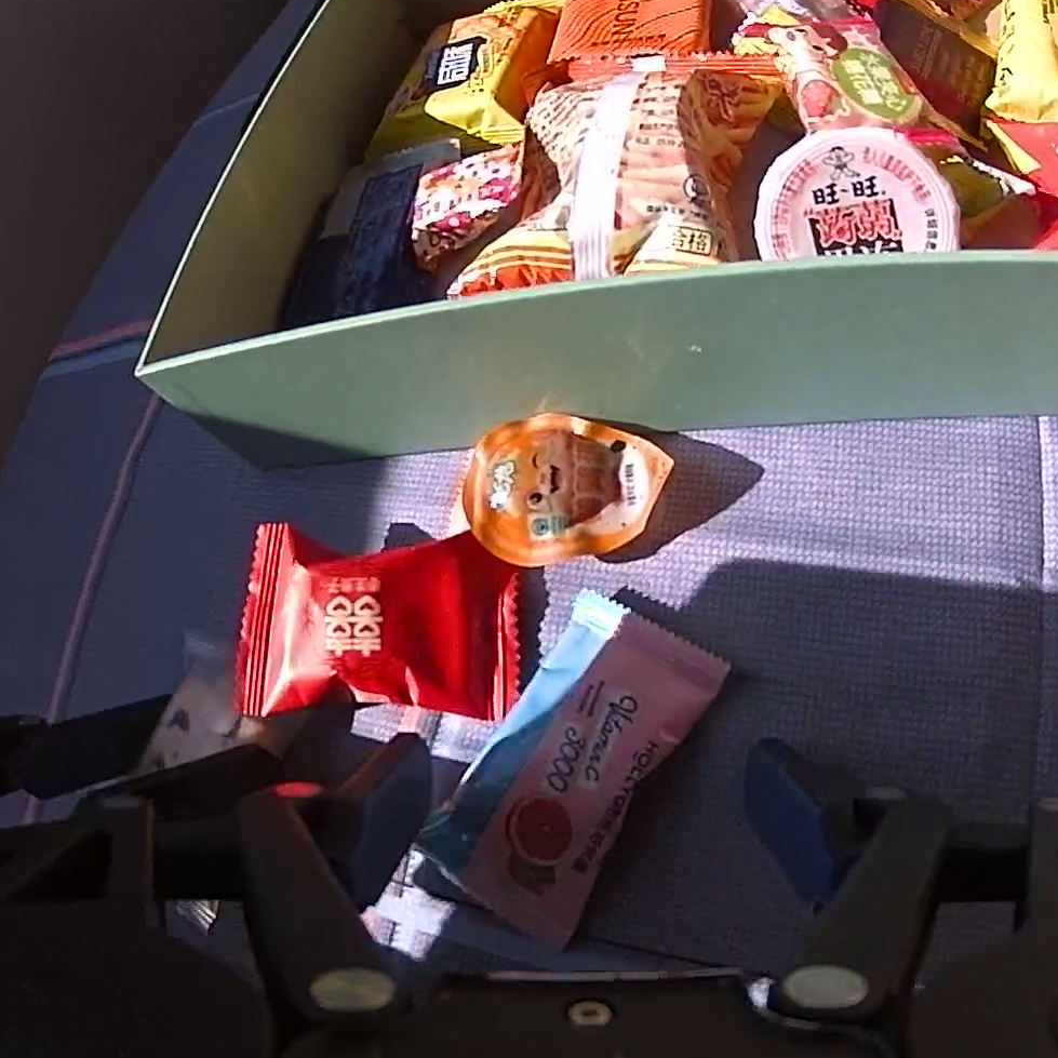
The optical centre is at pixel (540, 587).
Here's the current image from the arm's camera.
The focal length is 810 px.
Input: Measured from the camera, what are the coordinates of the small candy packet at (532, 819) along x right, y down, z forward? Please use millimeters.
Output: (-12, 57, 167)
